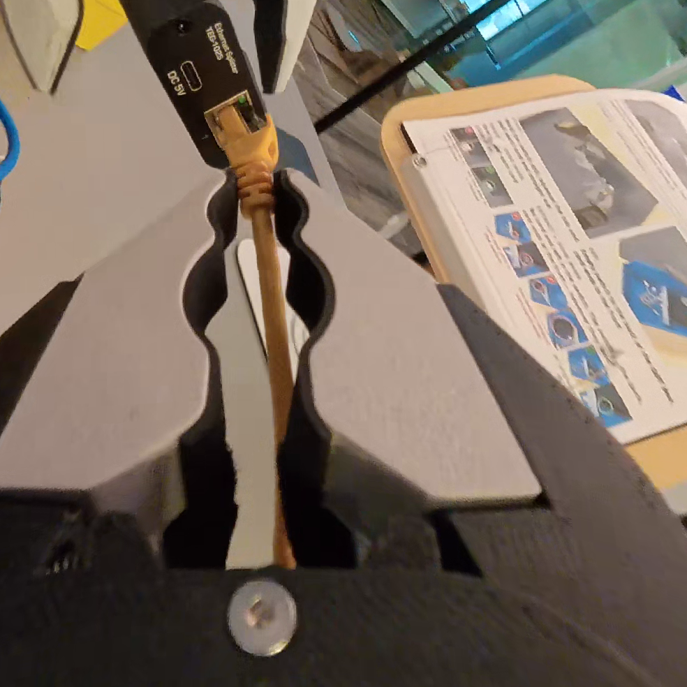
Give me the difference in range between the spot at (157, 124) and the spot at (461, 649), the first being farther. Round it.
41 centimeters
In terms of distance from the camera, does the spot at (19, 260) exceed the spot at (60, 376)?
yep
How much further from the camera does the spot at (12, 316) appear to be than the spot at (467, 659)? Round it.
23 centimeters
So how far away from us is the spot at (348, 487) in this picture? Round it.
8 centimeters
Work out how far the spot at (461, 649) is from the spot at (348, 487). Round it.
2 centimeters
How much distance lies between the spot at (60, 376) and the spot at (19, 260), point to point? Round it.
28 centimeters
